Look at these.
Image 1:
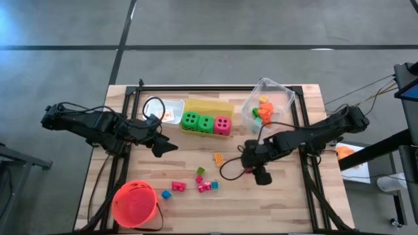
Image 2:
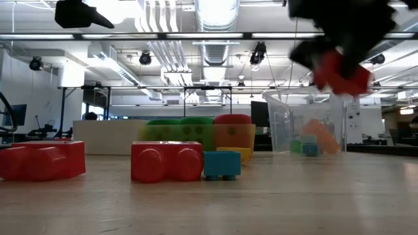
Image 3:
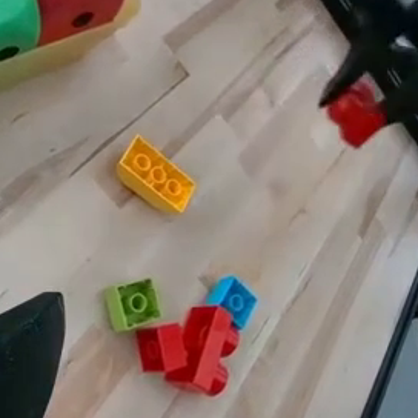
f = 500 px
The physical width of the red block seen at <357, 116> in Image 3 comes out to 33 mm.
